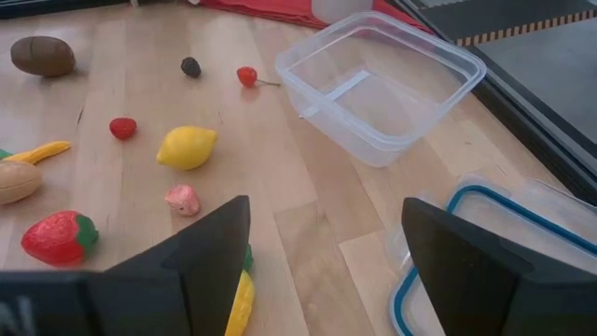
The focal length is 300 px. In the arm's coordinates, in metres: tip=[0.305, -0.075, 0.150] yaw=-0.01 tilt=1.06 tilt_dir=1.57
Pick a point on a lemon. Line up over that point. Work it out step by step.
Lemon: at (189, 141)
Going straight down, the gripper lands at: (314, 325)
Error right in the picture ≈ -0.119 m
Error up in the picture ≈ 0.152 m
Picture right, in the arm's axes = (cos(yaw), sin(yaw)) = (cos(-0.01), sin(-0.01)) = (1.000, -0.010)
Picture up, in the arm's axes = (-sin(yaw), cos(yaw)) = (0.010, 1.000)
Move = error right * picture right + error up * picture up = -0.119 * (1.000, -0.010) + 0.152 * (0.010, 1.000) = (-0.117, 0.153) m
Goal = tip + move = (0.305, -0.075) + (-0.117, 0.153) = (0.188, 0.078) m
Length of the move = sqrt((-0.117)^2 + 0.153^2) = 0.193 m
Lined up before moving (within 0.02 m)? 0.193 >= 0.02, so no
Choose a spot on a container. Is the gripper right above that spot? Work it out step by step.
Container: at (376, 78)
Going straight down, the gripper lands at: (314, 325)
Error right in the picture ≈ 0.091 m
Error up in the picture ≈ 0.295 m
Picture right, in the arm's axes = (cos(yaw), sin(yaw)) = (cos(-0.01), sin(-0.01)) = (1.000, -0.010)
Picture up, in the arm's axes = (-sin(yaw), cos(yaw)) = (0.010, 1.000)
Move = error right * picture right + error up * picture up = 0.091 * (1.000, -0.010) + 0.295 * (0.010, 1.000) = (0.094, 0.294) m
Goal = tip + move = (0.305, -0.075) + (0.094, 0.294) = (0.399, 0.219) m
Length of the move = sqrt(0.094^2 + 0.294^2) = 0.309 m
Lined up (within 0.02 m)? 0.309 >= 0.02, so no
